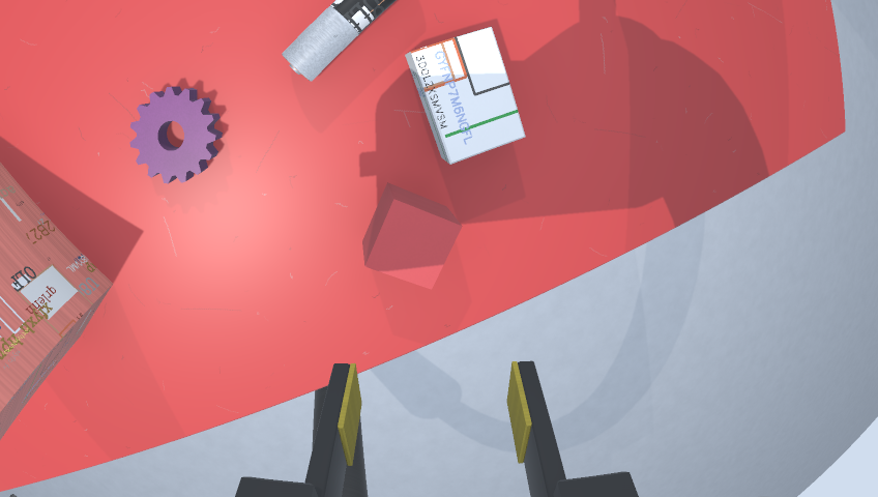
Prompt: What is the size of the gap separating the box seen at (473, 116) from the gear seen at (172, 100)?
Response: about 9.0 centimeters

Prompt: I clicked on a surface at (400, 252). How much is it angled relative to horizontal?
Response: about 0 degrees

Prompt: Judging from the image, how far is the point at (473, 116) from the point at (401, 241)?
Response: about 6.2 centimeters

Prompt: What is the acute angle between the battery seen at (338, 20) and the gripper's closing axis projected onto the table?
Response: about 43 degrees

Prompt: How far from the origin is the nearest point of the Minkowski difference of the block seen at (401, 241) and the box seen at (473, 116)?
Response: about 2.1 centimeters

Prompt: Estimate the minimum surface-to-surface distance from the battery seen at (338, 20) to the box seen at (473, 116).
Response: about 2.1 centimeters

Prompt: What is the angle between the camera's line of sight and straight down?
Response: about 24 degrees

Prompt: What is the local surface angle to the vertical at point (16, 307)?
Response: about 0 degrees

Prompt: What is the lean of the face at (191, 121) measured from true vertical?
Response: about 90 degrees

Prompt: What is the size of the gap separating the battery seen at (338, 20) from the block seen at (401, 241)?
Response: about 5.9 centimeters

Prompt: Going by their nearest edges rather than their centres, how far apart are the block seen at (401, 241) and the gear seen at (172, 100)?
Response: about 8.1 centimeters

